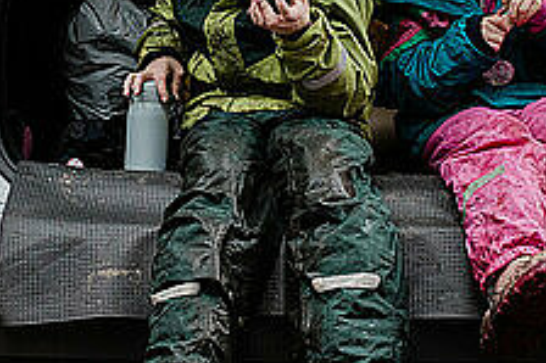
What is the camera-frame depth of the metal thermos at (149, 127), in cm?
355.5
